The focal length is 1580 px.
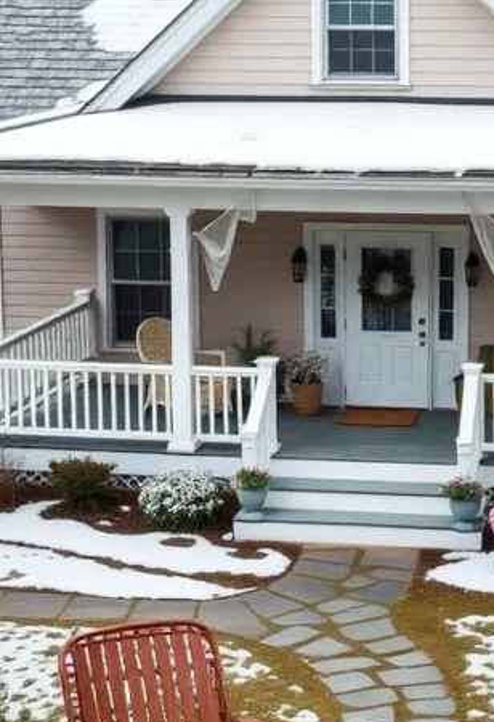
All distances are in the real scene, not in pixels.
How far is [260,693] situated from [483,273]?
677 centimetres

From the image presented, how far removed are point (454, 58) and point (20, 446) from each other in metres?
6.03

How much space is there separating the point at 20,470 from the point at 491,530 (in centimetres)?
490

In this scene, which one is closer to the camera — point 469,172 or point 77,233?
point 469,172

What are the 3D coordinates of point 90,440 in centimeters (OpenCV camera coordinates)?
(-157, 78, 1629)

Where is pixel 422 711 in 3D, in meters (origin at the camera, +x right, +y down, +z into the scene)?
(1.18, 2.33, 10.88)

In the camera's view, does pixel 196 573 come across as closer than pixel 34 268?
Yes

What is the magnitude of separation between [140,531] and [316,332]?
3508mm

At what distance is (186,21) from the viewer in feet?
55.1

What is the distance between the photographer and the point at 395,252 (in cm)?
1705

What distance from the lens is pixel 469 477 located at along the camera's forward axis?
47.5 ft

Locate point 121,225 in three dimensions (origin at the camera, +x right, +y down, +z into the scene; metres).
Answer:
(-1.41, -1.52, 17.88)

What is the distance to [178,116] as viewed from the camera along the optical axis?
16.7 meters

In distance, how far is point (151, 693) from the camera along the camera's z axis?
8.44 meters

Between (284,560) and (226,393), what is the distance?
201cm

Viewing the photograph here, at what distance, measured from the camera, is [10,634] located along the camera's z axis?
1260 centimetres

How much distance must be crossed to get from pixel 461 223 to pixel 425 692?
6.69 meters

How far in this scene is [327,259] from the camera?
17.3 meters

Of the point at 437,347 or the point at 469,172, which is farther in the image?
the point at 437,347

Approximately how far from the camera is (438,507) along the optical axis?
14.8 meters

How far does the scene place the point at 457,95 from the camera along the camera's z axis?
16.6 metres
